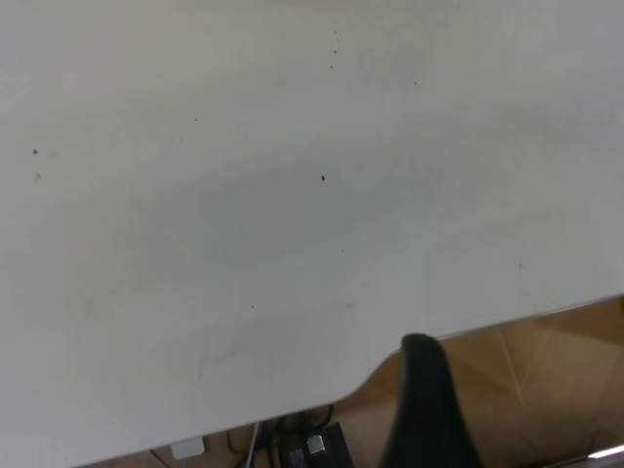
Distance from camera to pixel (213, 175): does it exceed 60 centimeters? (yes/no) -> No.
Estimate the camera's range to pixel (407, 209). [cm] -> Roughly 43.9 centimeters.
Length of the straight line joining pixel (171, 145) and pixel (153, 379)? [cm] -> Roughly 17.3 centimeters.
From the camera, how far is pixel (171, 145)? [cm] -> Roughly 45.5 centimeters.
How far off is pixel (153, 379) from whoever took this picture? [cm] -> Roughly 40.7 centimeters.
